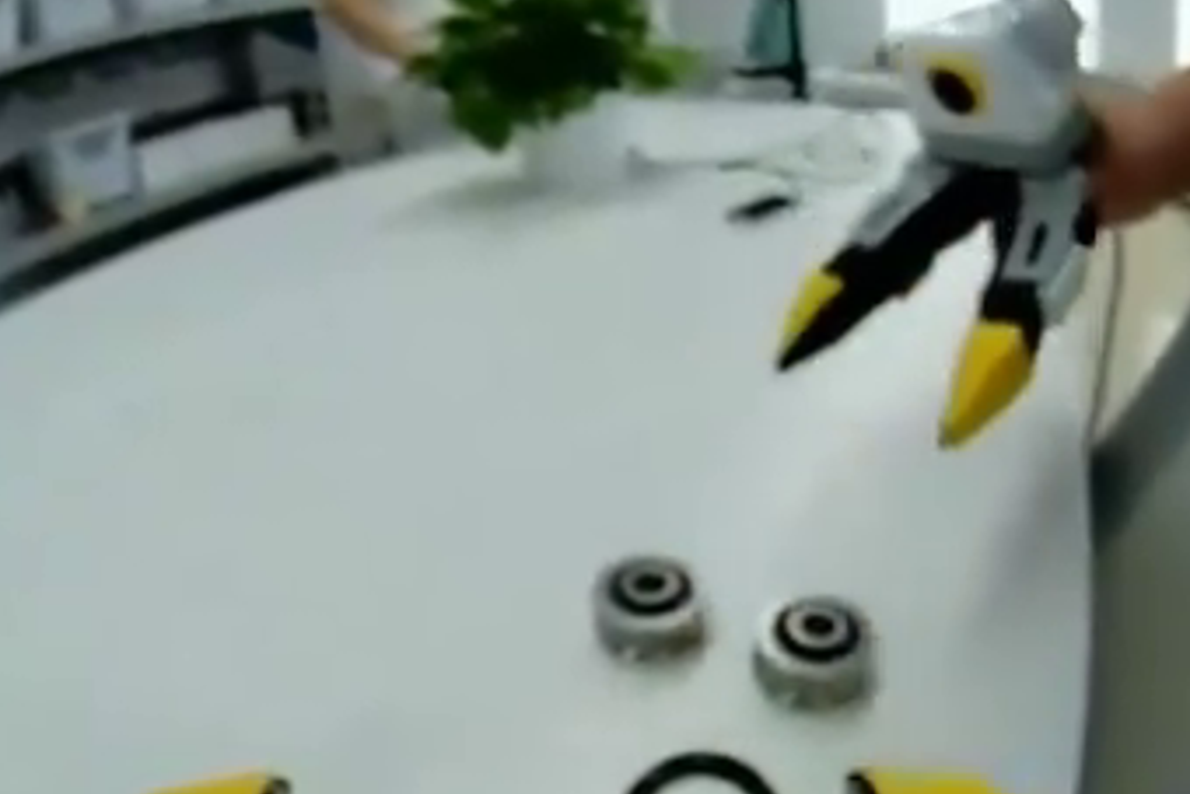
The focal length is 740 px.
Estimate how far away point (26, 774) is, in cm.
20.7
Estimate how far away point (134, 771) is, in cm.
21.4
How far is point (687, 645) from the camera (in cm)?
25.3
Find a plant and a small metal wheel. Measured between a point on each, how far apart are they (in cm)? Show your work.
Plant: at (526, 57), depth ~ 80.2 cm
Small metal wheel: at (645, 592), depth ~ 25.8 cm
Difference across the image ~ 50.9 cm
Depth difference = 80.2 - 25.8 = 54.4 cm
Distance = sqrt(difference across the image**2 + depth difference**2) = sqrt(50.9**2 + 54.4**2) = 74.5 cm
